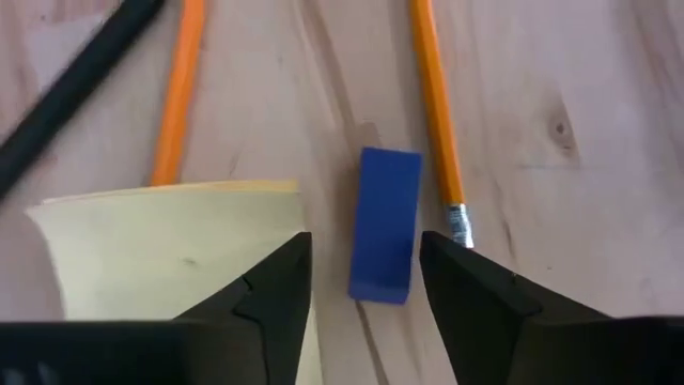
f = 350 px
To pass between the dark pen @ (74, 87) and the small blue block @ (386, 224) without going around either, which side of the dark pen @ (74, 87) should the fingers skim past, left or right?
a: right b: left
a
Quick one, camera's view: which side of the dark pen @ (74, 87) is closer to the gripper, left or right?
a: right b: left
a
